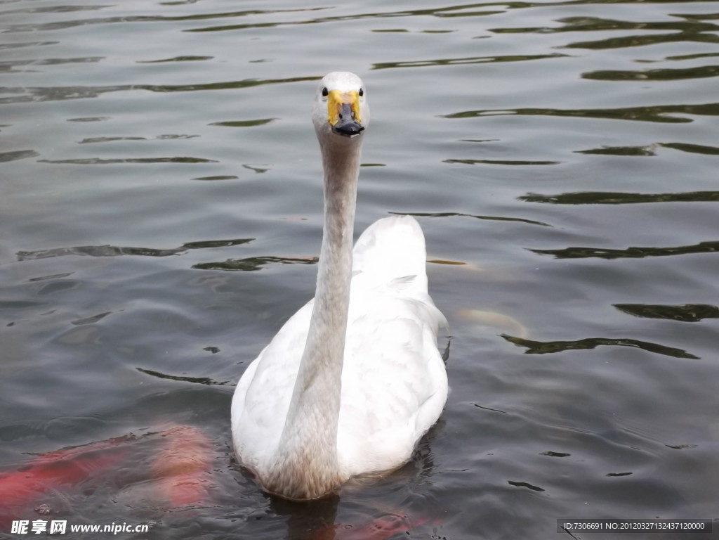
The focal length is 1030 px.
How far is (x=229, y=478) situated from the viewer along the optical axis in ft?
19.4

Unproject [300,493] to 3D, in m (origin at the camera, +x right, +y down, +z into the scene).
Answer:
(-0.32, 1.23, 5.70)

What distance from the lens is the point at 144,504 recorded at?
5648mm

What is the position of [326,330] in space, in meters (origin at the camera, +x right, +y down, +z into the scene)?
(-0.18, 0.33, 5.59)

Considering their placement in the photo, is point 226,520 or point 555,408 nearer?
point 226,520

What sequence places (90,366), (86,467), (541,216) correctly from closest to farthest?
(86,467) → (90,366) → (541,216)

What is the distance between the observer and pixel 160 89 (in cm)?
1338

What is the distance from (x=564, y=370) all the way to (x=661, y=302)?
1.27 metres

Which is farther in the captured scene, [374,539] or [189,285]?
[189,285]

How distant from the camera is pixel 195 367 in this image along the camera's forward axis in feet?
23.7

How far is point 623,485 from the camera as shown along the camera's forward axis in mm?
5789

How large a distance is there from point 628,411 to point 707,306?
1575 millimetres

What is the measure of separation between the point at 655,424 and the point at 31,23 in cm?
1283

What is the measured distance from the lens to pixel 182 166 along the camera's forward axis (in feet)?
36.1

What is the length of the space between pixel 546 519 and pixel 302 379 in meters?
1.52

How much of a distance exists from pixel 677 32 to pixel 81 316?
9869 mm

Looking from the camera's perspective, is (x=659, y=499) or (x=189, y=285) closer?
(x=659, y=499)

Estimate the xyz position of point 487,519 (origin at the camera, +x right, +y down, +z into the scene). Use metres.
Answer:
(0.69, 1.35, 5.57)

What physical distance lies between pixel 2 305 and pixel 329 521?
3.68 m

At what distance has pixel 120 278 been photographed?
8508 millimetres

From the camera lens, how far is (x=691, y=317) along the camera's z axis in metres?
7.58

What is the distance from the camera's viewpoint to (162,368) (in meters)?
7.24

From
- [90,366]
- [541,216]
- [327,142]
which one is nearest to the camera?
[327,142]
